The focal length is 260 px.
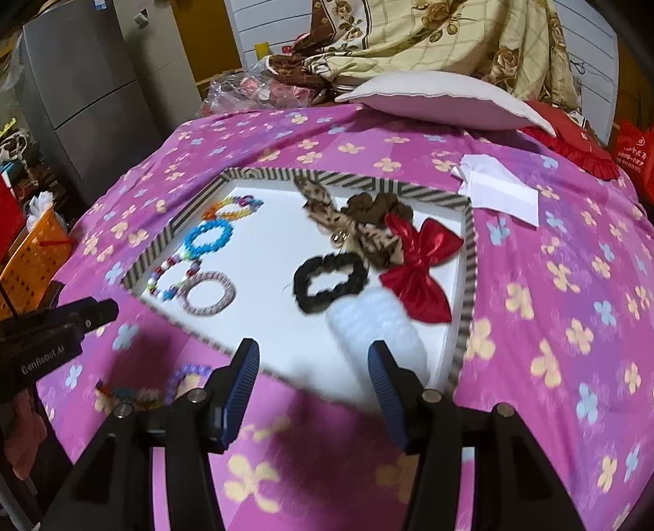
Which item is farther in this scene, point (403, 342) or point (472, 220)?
point (472, 220)

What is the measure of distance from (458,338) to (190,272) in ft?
0.870

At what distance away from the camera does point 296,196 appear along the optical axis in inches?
13.08

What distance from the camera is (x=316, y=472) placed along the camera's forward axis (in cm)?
13.6

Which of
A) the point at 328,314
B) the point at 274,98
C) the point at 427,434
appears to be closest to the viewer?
the point at 427,434

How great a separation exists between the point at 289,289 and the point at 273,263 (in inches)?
1.58

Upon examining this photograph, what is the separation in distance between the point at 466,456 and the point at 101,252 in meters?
0.548

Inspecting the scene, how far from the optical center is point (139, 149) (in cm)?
104.2

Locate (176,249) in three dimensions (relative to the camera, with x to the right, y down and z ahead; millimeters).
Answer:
(-193, -23, 295)

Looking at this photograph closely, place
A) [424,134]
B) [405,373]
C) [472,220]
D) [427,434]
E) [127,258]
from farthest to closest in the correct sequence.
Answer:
[424,134], [127,258], [472,220], [405,373], [427,434]

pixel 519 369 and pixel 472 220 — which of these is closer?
pixel 519 369

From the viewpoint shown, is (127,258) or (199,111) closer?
(127,258)

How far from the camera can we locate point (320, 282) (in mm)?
239

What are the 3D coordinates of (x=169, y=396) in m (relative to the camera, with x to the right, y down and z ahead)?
(-0.135, 0.112, 0.173)

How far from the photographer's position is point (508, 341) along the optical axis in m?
0.174

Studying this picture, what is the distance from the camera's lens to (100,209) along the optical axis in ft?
1.554

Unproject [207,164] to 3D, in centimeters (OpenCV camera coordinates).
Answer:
(-24.7, -21.6, 47.6)

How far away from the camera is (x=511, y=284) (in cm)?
20.7

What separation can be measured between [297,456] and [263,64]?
1.083 metres

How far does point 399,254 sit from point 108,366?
32.5 centimetres

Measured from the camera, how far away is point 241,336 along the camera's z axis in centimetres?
21.1

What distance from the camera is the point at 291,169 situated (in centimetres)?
31.4

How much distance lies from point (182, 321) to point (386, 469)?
224 millimetres
